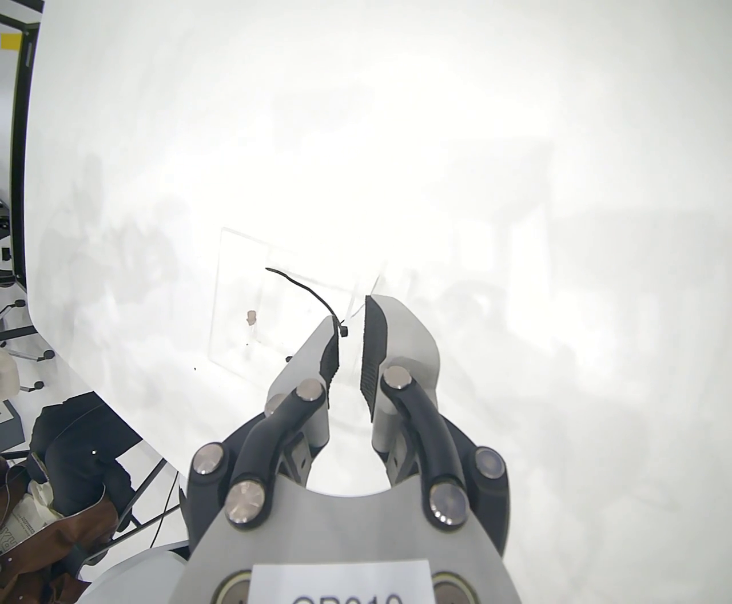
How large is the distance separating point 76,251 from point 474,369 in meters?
0.42

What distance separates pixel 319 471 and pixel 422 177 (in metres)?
0.23

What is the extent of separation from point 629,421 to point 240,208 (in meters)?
0.28

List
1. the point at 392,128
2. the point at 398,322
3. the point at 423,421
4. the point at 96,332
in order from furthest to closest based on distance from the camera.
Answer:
the point at 96,332, the point at 392,128, the point at 398,322, the point at 423,421

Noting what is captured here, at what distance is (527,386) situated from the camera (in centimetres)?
15.5

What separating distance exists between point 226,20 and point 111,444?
1.05m

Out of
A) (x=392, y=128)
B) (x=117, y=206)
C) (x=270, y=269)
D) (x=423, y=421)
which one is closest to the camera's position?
(x=423, y=421)

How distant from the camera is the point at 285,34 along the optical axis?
16.8 cm

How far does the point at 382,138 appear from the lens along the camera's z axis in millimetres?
159

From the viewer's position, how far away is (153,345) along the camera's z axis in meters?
0.28

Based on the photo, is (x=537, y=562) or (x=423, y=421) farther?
(x=537, y=562)

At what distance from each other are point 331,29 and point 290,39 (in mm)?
30

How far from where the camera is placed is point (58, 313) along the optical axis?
34.0cm

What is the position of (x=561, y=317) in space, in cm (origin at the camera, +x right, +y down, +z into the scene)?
(10.6, 1.3, 14.2)

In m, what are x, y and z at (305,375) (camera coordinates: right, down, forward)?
(-0.018, 0.027, 0.091)

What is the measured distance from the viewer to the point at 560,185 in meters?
0.13

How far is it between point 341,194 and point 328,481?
0.731 feet

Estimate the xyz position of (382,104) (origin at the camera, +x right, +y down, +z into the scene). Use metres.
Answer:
(0.013, -0.108, 0.155)

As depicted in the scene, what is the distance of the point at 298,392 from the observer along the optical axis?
0.08m

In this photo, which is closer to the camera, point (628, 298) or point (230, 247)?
point (628, 298)

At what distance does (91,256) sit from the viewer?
28.7 cm

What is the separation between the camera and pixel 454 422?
17.6 centimetres

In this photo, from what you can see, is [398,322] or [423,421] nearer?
[423,421]
